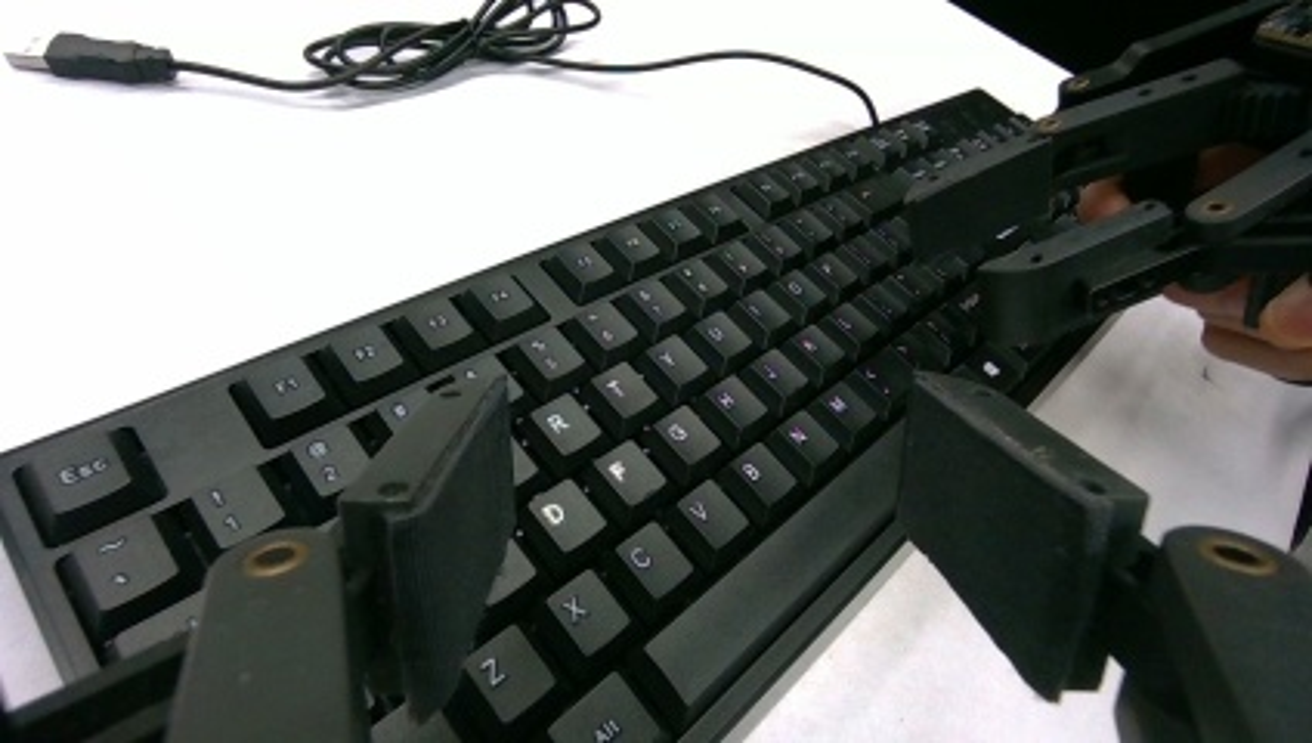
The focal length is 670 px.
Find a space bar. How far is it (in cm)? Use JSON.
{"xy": [703, 648], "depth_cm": 13.9}
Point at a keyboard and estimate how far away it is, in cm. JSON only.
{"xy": [707, 338], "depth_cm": 19.1}
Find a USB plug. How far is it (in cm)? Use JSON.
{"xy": [78, 57], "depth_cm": 22.1}
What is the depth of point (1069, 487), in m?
0.066
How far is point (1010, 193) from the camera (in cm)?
19.0
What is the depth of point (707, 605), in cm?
14.5
